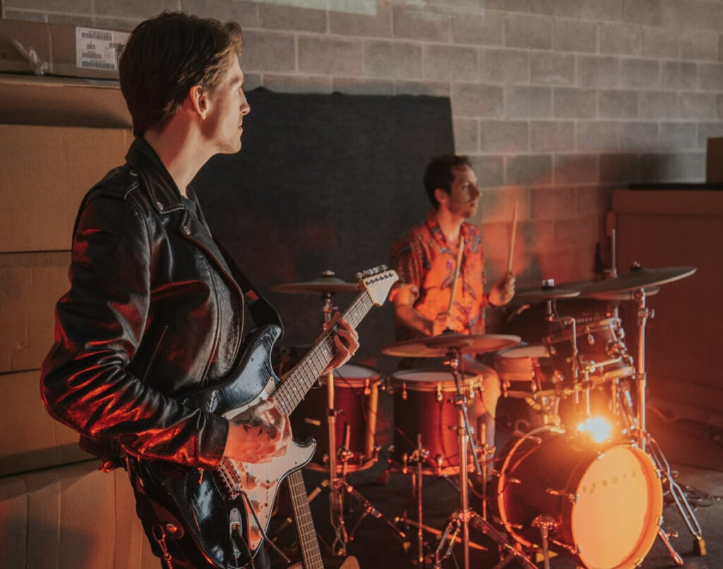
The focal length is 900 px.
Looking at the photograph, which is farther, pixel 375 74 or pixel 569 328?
pixel 375 74

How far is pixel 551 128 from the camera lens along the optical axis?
5.57m

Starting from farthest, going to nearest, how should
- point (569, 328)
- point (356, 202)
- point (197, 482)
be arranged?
point (356, 202), point (569, 328), point (197, 482)

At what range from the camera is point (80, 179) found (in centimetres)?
252

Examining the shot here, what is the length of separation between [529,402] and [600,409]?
11.7 inches

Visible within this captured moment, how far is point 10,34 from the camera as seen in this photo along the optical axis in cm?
247

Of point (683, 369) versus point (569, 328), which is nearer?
point (569, 328)

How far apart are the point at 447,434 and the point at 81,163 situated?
1804 mm

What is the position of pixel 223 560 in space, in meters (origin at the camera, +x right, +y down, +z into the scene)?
(-0.26, 0.52, 1.68)

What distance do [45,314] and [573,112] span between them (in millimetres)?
4062

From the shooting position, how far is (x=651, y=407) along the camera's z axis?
5.39 m

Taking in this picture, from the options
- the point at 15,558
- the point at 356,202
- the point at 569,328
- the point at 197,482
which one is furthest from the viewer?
the point at 356,202

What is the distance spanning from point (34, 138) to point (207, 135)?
0.90 m

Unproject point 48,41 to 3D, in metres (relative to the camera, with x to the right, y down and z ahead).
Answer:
(-0.89, -0.69, 2.54)

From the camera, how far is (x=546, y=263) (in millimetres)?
5641

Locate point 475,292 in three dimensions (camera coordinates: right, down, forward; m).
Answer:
(0.56, 0.04, 4.39)

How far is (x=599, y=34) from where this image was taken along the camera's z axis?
5.73m

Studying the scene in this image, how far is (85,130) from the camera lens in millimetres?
2518

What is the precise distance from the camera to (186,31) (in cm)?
165

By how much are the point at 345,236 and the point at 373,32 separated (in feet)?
3.59

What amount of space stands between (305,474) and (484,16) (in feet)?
9.06

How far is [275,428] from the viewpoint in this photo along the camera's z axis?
167 centimetres

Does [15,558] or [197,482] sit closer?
[197,482]
